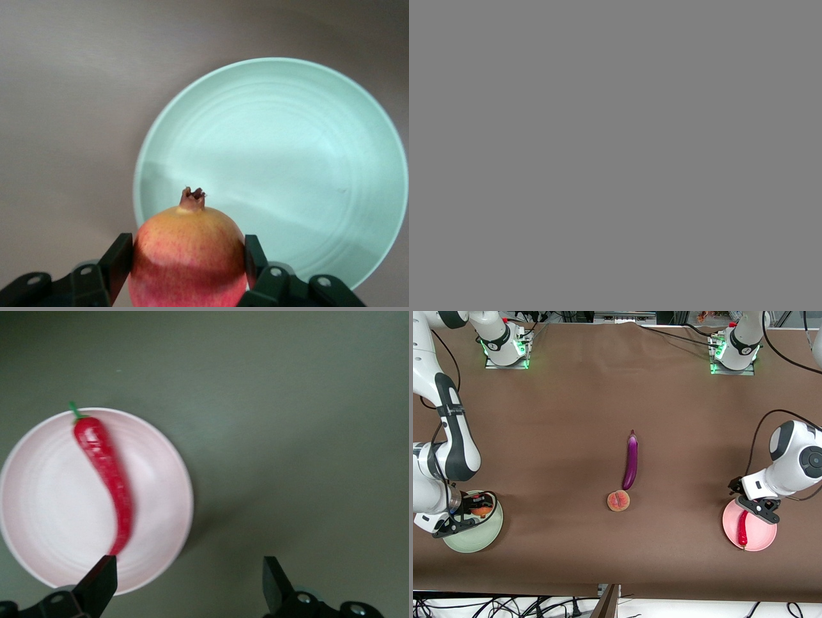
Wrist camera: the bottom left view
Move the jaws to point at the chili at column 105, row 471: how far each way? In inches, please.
left by 4, then up by 2
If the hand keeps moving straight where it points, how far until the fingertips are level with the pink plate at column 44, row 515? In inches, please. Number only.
4
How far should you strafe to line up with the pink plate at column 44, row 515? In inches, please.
left by 7
